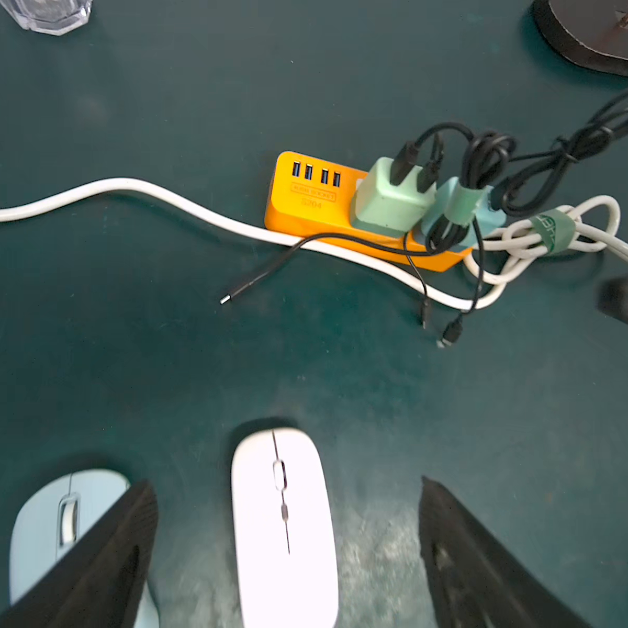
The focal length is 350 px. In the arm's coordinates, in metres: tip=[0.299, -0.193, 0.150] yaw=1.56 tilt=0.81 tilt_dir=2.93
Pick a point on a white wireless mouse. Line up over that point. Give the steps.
White wireless mouse: pixel (286, 554)
Where the gripper would land: (243, 463)
Gap right in the picture ≈ 0.025 m
Gap up in the picture ≈ -0.045 m
Picture right, in the arm's axes = (cos(yaw), sin(yaw)) = (cos(1.56), sin(1.56)) = (0.011, 1.000)
Picture up, in the arm's axes = (-sin(yaw), cos(yaw)) = (-1.000, 0.011)
Move = gap right · picture right + gap up · picture up = 0.025 · (0.011, 1.000) + (-0.045) · (-1.000, 0.011) = (0.045, 0.025) m
New position = tip + move = (0.299, -0.193) + (0.045, 0.025) = (0.344, -0.168) m
Distance to move = √(0.045² + 0.025²) = 0.051 m
Lined up before the move (within 0.02 m)? 0.051 ≥ 0.02, so no
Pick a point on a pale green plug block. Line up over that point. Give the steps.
Pale green plug block: pixel (387, 208)
Where the gripper would land: (243, 463)
Gap right in the picture ≈ 0.080 m
Gap up in the picture ≈ 0.141 m
Picture right, in the arm's axes = (cos(yaw), sin(yaw)) = (cos(1.56), sin(1.56)) = (0.011, 1.000)
Picture up, in the arm's axes = (-sin(yaw), cos(yaw)) = (-1.000, 0.011)
Move = gap right · picture right + gap up · picture up = 0.080 · (0.011, 1.000) + 0.141 · (-1.000, 0.011) = (-0.140, 0.082) m
New position = tip + move = (0.299, -0.193) + (-0.140, 0.082) = (0.159, -0.111) m
Distance to move = √((-0.140)² + 0.082²) = 0.162 m
Lined up before the move (within 0.02 m)? 0.162 ≥ 0.02, so no
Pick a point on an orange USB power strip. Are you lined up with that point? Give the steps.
Orange USB power strip: pixel (314, 186)
Where the gripper would land: (243, 463)
Gap right in the picture ≈ 0.043 m
Gap up in the picture ≈ 0.172 m
Picture right, in the arm's axes = (cos(yaw), sin(yaw)) = (cos(1.56), sin(1.56)) = (0.011, 1.000)
Picture up, in the arm's axes = (-sin(yaw), cos(yaw)) = (-1.000, 0.011)
Move = gap right · picture right + gap up · picture up = 0.043 · (0.011, 1.000) + 0.172 · (-1.000, 0.011) = (-0.172, 0.045) m
New position = tip + move = (0.299, -0.193) + (-0.172, 0.045) = (0.127, -0.148) m
Distance to move = √((-0.172)² + 0.045²) = 0.178 m
Lined up (within 0.02 m)? 0.178 ≥ 0.02, so no
